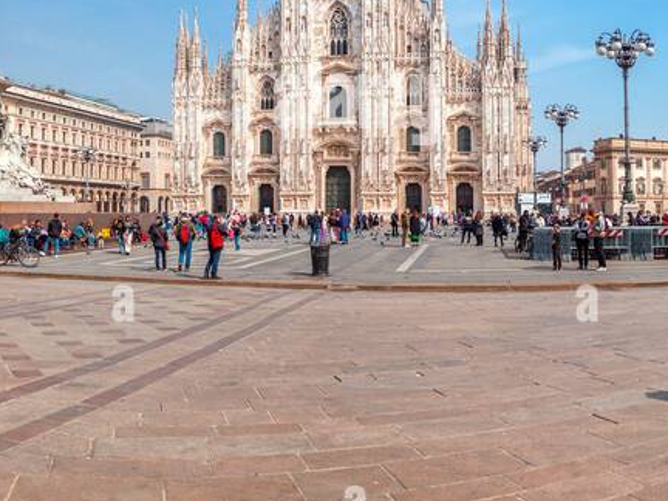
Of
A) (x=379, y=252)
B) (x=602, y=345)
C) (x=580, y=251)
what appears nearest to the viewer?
(x=602, y=345)

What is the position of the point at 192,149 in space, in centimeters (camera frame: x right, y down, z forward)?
(-1178, -867, 6574)

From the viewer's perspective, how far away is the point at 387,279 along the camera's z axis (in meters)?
16.9

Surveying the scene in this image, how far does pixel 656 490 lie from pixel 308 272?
14697 millimetres

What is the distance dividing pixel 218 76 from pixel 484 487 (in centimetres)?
6444

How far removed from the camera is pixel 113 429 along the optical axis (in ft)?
18.2

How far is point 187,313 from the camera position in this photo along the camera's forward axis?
11944mm

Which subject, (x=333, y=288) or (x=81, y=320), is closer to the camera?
(x=81, y=320)

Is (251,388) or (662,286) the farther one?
(662,286)

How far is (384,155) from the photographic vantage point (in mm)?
60923

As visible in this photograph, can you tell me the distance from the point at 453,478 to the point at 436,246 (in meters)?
28.5

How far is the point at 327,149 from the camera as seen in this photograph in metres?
63.1

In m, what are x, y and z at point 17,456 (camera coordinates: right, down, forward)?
(-1.88, 1.21, 4.89)

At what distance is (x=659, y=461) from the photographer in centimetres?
463

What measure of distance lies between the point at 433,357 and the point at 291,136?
5550 centimetres

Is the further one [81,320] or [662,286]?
[662,286]

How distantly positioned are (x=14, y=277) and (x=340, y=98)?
48.0 meters

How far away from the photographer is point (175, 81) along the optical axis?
65.8 metres

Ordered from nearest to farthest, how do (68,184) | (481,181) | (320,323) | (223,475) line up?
(223,475) → (320,323) → (481,181) → (68,184)

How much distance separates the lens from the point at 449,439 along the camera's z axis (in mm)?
5140

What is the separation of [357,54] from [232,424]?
58.4 meters

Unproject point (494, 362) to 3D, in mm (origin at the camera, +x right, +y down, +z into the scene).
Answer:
(1594, 1081, 7852)

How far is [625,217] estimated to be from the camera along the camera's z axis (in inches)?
1141
